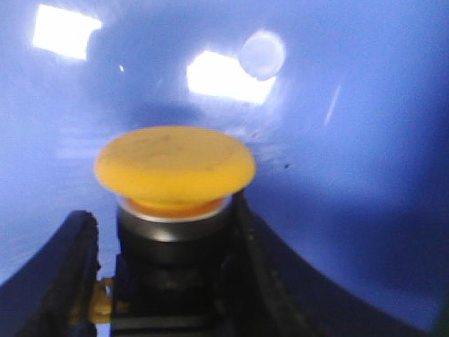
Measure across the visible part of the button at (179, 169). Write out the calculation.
True span ≈ 4.0 cm
Endpoints: (95, 169), (255, 169)
Apparent span = 255 - 95 = 160 px
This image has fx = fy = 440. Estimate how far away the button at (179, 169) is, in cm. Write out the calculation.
Depth = focal length · true span / apparent span = 440 · 4.0 / 160 = 11.0 cm
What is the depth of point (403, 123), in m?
0.15
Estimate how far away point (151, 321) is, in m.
0.06
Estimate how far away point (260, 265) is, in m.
0.09
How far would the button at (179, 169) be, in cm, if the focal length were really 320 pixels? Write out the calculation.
Depth = focal length · true span / apparent span = 320 · 4.0 / 160 = 8.0 cm
